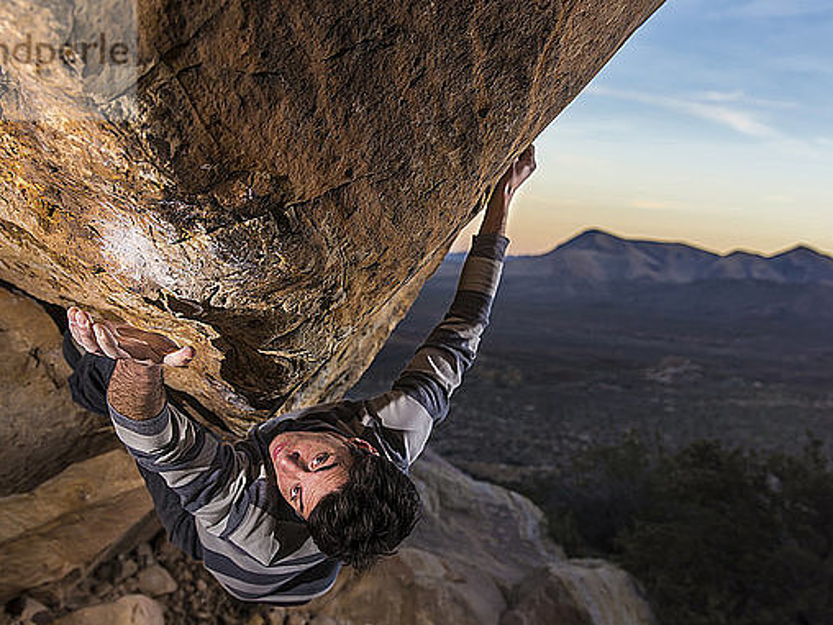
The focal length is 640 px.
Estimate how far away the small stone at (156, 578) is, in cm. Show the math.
Edges: (136, 584), (177, 584)
True size ≈ 22.9 cm
Apparent size = 177 − 136 = 41 px
Depth = focal length × true size / apparent size = 640 × 22.9 / 41 = 357.5 cm
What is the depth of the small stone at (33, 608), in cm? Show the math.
Edges: (21, 611), (50, 611)
True size ≈ 14.0 cm
Apparent size = 50 − 21 = 29 px
Depth = focal length × true size / apparent size = 640 × 14.0 / 29 = 309.0 cm
